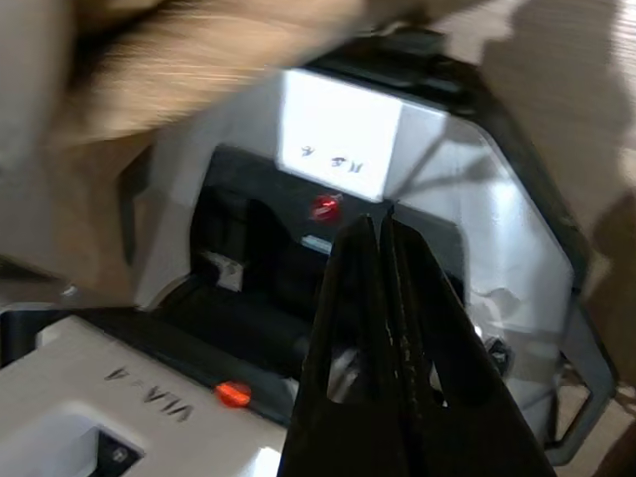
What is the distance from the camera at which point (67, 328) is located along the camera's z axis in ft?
1.29

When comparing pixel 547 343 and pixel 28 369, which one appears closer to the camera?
pixel 28 369

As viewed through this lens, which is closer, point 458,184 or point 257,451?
point 257,451

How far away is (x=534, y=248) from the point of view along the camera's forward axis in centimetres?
46.7

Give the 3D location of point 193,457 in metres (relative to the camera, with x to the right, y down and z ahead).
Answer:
(-0.070, 0.123, 0.304)

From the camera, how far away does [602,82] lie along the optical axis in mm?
552

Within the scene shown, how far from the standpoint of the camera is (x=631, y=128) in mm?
560

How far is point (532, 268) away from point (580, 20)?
0.26 meters

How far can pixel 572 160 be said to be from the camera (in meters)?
0.61

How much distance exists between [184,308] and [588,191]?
465 mm

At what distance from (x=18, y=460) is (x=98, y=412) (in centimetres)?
4.7

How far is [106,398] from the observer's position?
337mm

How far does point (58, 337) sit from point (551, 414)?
0.47 metres

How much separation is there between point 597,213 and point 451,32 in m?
0.27

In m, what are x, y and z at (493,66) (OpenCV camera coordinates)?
(0.196, -0.192, 0.599)

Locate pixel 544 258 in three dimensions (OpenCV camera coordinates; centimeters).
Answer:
(19.8, 1.8, 47.2)

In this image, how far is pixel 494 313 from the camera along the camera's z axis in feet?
1.61

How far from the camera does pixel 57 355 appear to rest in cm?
36.3

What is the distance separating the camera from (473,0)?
0.57 metres

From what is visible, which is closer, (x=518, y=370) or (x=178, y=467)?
(x=178, y=467)

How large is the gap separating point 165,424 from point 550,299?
34.5 centimetres
